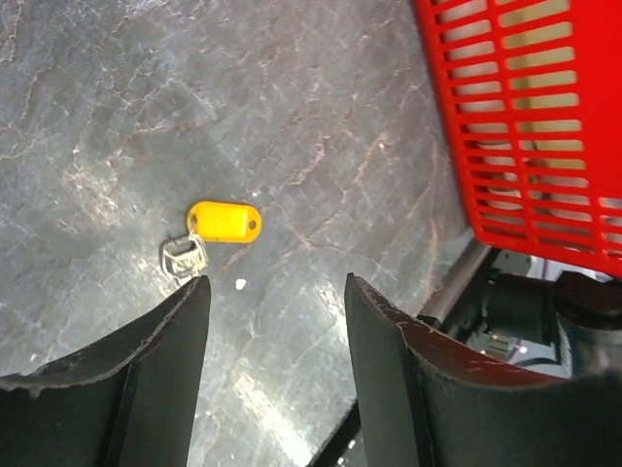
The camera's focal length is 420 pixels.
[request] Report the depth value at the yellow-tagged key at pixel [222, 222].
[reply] 23.6 cm.
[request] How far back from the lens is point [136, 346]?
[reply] 8.4 cm.
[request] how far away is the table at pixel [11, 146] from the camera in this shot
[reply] 16.8 cm.
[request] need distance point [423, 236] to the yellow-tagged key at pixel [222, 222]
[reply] 20.7 cm.
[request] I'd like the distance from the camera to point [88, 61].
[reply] 18.6 cm.
